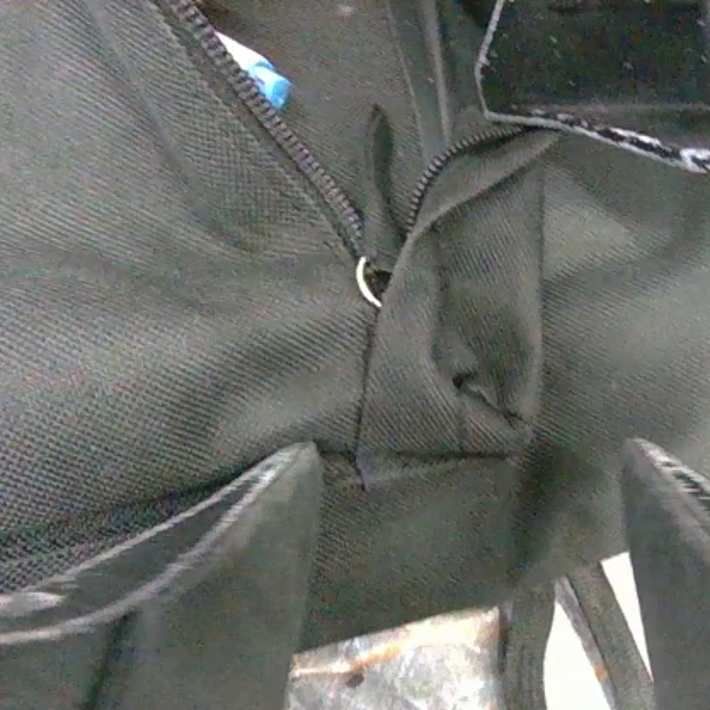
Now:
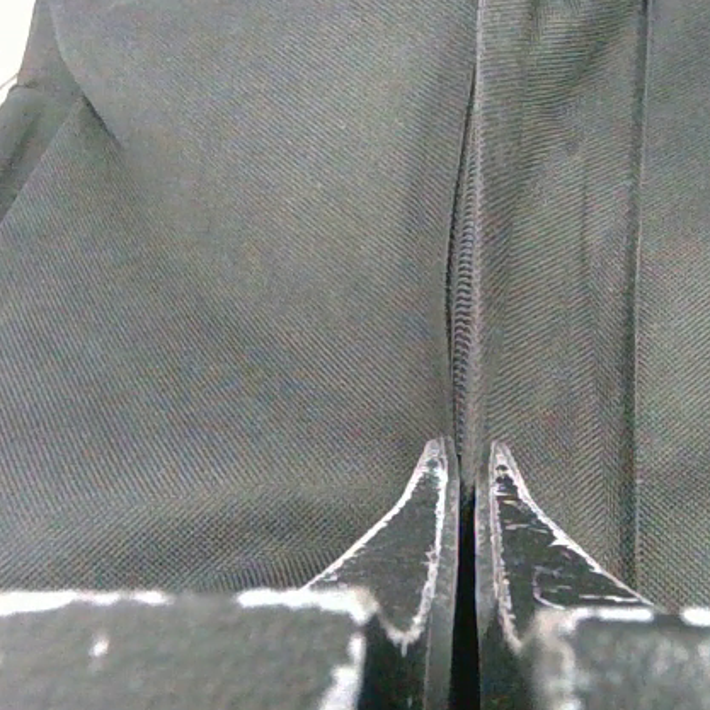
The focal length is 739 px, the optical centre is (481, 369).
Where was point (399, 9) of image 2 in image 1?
out of view
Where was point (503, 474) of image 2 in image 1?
moved
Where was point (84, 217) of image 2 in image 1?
out of view
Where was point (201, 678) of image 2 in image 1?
on the gripper
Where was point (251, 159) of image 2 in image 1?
out of view
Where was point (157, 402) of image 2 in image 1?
out of view
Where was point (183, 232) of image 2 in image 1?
out of view
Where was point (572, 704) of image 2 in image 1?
on the gripper
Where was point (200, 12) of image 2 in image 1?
out of view
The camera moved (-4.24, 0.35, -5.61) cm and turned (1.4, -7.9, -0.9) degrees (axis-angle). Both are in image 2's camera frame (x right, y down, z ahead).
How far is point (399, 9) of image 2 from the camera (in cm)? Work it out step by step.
Match in image 1: out of view, so can't triangulate
Depth ≈ 22.5 cm
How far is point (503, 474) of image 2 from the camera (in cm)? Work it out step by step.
Match in image 1: it moved, so can't triangulate
Depth ≈ 12.2 cm
